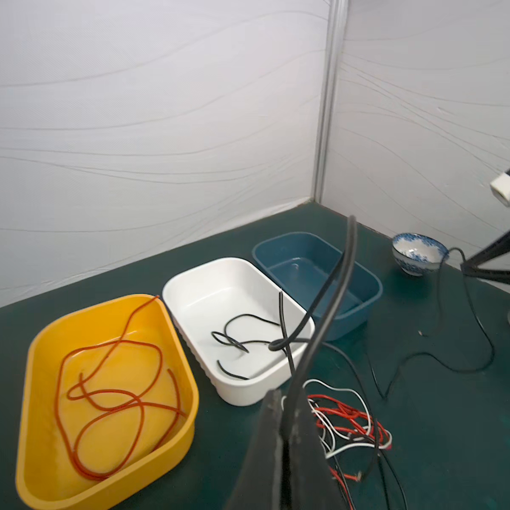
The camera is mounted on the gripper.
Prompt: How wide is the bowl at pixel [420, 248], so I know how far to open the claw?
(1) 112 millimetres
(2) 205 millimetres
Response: (1) 112 millimetres

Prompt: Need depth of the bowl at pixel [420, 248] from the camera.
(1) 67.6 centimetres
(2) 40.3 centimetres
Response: (1) 67.6 centimetres

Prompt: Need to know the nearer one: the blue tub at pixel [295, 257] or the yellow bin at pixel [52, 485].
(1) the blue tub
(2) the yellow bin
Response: (2) the yellow bin

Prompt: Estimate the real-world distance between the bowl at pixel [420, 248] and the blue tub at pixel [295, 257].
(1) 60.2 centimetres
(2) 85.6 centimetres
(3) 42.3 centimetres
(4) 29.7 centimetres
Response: (4) 29.7 centimetres

